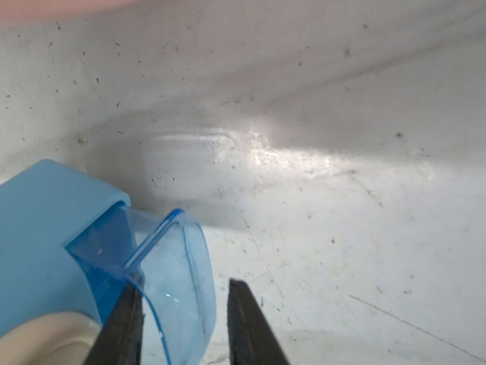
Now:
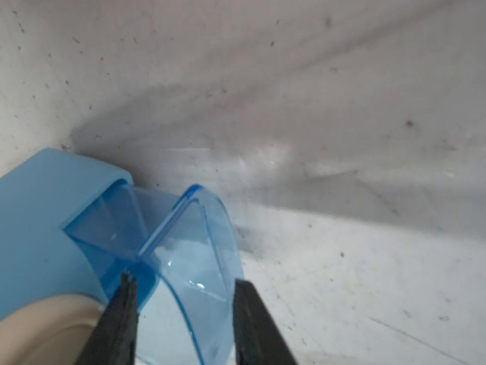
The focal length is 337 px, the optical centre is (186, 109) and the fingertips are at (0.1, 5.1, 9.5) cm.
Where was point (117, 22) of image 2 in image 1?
[162, 32]
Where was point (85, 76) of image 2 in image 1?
[117, 76]
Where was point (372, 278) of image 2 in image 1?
[355, 261]
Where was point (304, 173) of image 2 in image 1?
[311, 172]
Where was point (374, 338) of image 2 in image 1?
[350, 313]
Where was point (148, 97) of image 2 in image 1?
[179, 99]
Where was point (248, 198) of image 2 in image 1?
[258, 192]
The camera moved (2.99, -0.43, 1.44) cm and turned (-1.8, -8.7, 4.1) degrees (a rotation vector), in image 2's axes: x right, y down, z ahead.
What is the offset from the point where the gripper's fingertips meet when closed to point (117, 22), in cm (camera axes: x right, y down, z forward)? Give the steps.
In image 1: (162, 32)
Lens distortion: small
Corrected for the turn = (162, 32) rotated by (1.8, 8.7, -4.1) degrees = (207, 21)
Parallax in x = 207 − 117 = 90 px
Pixels from centre = 207 − 186 = 21 px
Depth = (focal length × move right − pixels from centre × move ahead) ÷ parallax = (337 × 2.99 − 21 × 1.44) ÷ 90 = (1007.63 − 30.24) ÷ 90 = 977.39 ÷ 90 = 10.9 cm
Right of the camera ≈ -2.2 cm
Down from the camera ≈ -2.6 cm
Offset = (right, down, depth) − fingertips = (-2.2, -2.6, 10.9) − (0.1, 5.1, 9.5) = (-2.3, -7.7, 1.4) cm
Between the fingers? no
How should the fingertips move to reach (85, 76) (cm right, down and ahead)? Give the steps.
In image 1: (117, 76)
Lens distortion: small
Corrected for the turn = (117, 76) rotated by (1.8, 8.7, -4.1) degrees = (166, 69)
Parallax in x = 166 − 85 = 81 px
Pixels from centre = 166 − 186 = -20 px
Depth = (focal length × move right − pixels from centre × move ahead) ÷ parallax = (337 × 2.99 − (-20) × 1.44) ÷ 81 = (1007.63 − (-28.8)) ÷ 81 = 1036.43 ÷ 81 = 12.8 cm
Right of the camera = (x − centre x) × depth ÷ focal length = (85 − 186) × 12.8 ÷ 337 = -3.8 cm
Down from the camera = (y − centre y) × depth ÷ focal length = (76 − 109) × 12.8 ÷ 337 = -1.3 cm
Offset = (right, down, depth) − fingertips = (-3.8, -1.3, 12.8) − (0.1, 5.1, 9.5) = (-3.9, -6.4, 3.3) cm
Between the fingers? no
